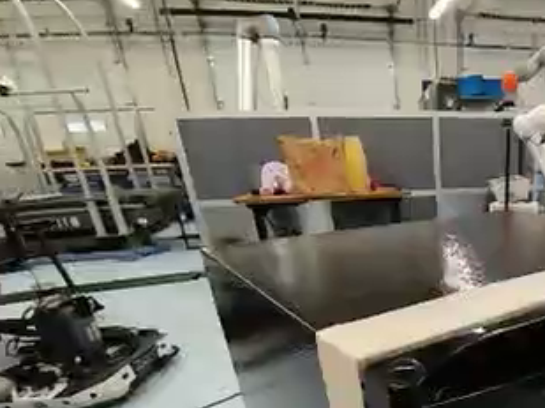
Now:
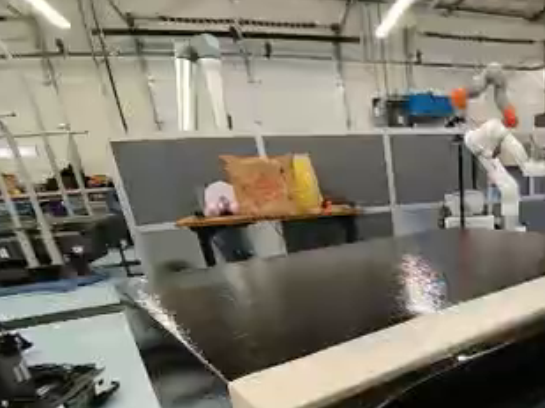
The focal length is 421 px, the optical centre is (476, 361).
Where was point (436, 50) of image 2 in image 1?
[489, 31]
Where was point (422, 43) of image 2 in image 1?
[475, 24]
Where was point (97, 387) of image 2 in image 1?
[160, 350]
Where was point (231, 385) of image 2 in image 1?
[319, 334]
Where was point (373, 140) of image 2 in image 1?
[422, 123]
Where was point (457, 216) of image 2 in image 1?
[502, 202]
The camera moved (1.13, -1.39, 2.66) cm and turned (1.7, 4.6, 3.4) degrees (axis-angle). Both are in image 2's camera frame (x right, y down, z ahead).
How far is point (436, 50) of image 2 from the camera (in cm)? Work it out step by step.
In image 1: (489, 31)
Lens distortion: small
With the camera's turn undone = (489, 31) rotated by (-1.7, -4.6, -3.4) degrees = (436, 51)
Disparity in y = 51 - 50 = 1 px, too small to triangulate
Depth ≈ 631.1 cm
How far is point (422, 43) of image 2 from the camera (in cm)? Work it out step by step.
In image 1: (475, 24)
Lens distortion: small
With the camera's turn undone = (475, 24) rotated by (-1.7, -4.6, -3.4) degrees = (422, 44)
Disparity in y = 44 - 43 = 1 px, too small to triangulate
Depth ≈ 623.4 cm
